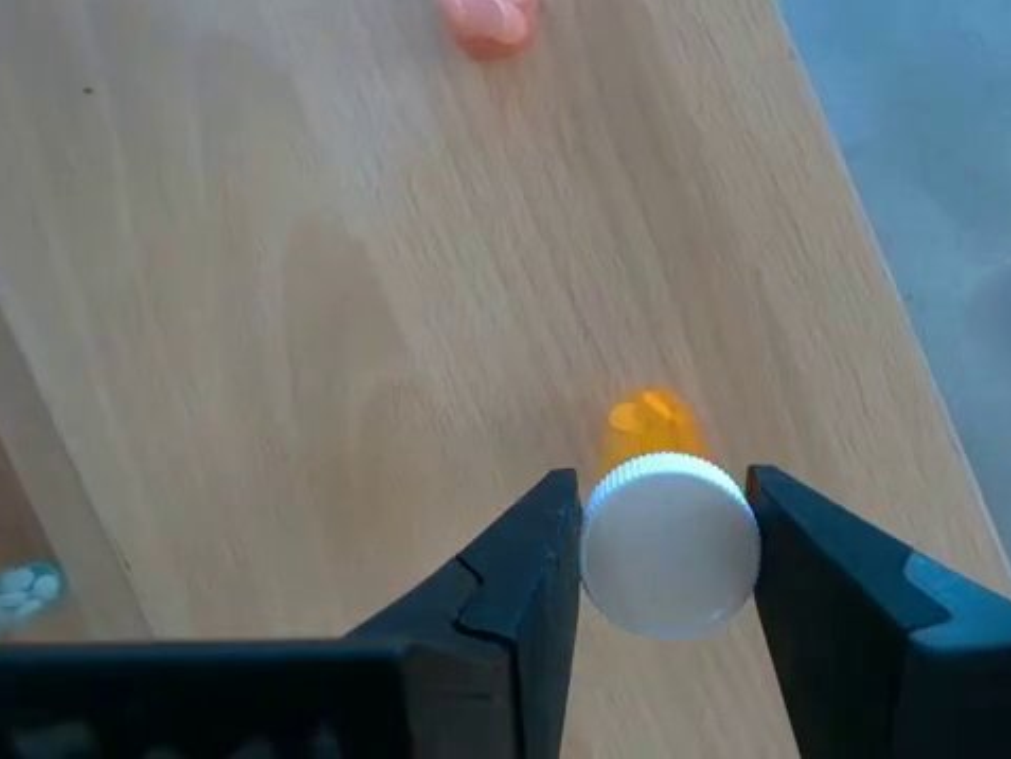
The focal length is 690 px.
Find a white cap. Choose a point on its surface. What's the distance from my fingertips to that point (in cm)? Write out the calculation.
Where the fingertips would meet: pixel (670, 495), depth ≈ 10.9 cm
White cap: pixel (668, 526), depth ≈ 9.6 cm
Forward = object depth - fingertip depth = 9.6 - 10.9 = -1.3 cm
Right of the fingertips ≈ -0.2 cm
Down from the fingertips ≈ 0.2 cm
Total distance = √(forward² + right² + down²) = √((-1.3)² + (-0.2)² + 0.2²) = 1.3 cm
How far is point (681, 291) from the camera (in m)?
0.166
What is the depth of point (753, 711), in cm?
16.8
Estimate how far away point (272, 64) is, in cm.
15.8
